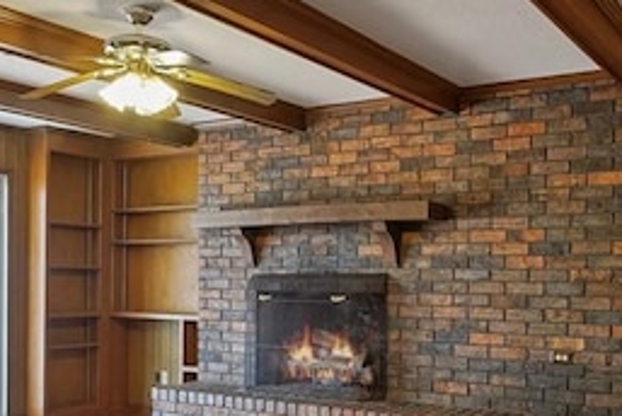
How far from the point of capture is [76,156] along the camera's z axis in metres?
6.96

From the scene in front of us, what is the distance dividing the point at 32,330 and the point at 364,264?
119 inches

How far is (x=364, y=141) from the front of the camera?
18.0 feet

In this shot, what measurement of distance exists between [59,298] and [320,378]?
2659 millimetres

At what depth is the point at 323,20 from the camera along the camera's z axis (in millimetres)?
3736

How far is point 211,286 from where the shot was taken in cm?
606

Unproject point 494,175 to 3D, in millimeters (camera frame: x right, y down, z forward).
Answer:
(1172, -197, 4927)

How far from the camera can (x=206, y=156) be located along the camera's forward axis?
627 centimetres

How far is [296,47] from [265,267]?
2458 millimetres

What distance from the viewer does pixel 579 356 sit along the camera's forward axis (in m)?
4.51

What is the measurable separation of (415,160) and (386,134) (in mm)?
301

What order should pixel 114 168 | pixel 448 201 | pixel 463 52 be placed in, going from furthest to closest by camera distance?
1. pixel 114 168
2. pixel 448 201
3. pixel 463 52

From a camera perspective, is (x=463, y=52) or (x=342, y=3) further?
(x=463, y=52)

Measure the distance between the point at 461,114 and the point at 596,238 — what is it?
3.90ft

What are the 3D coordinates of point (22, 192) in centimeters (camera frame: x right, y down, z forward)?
(-240, -11, 666)

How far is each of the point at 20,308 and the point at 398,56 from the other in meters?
4.05

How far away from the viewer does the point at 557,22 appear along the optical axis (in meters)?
3.25

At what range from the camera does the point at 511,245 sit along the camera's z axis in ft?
15.8

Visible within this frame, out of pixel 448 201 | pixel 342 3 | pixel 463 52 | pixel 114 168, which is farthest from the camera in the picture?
pixel 114 168

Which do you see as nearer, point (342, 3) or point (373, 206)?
point (342, 3)

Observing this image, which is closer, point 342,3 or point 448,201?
point 342,3

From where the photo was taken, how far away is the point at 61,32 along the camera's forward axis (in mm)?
3971

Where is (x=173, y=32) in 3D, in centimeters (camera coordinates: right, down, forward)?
(-69, -87, 406)
